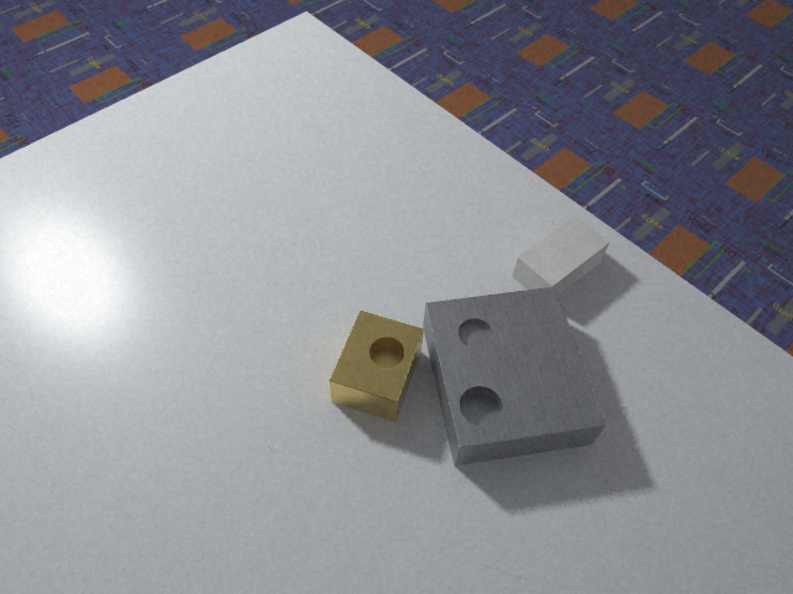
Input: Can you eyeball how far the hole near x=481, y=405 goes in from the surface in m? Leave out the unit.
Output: 0.015
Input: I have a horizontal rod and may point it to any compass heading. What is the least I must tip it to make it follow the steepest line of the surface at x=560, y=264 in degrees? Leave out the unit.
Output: 0
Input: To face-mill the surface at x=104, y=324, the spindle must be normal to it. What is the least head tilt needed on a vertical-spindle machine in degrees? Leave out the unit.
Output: 0
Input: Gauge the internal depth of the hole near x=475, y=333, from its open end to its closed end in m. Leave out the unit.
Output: 0.007
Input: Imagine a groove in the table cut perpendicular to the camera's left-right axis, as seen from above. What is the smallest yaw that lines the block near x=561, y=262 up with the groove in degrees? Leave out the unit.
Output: 47
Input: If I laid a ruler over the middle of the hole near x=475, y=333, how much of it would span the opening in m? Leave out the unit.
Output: 0.029
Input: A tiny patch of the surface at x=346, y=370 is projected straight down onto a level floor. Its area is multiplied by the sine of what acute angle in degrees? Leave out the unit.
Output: 90
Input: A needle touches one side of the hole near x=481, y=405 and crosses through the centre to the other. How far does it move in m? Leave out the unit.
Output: 0.033
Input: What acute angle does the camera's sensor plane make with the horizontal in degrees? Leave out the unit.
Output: 34
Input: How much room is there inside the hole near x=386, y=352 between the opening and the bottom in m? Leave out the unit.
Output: 0.017
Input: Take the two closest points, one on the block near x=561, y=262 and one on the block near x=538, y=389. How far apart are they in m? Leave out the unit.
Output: 0.006
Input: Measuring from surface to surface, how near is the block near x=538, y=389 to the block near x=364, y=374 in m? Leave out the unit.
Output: 0.006
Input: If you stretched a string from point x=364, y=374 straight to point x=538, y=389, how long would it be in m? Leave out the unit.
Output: 0.133
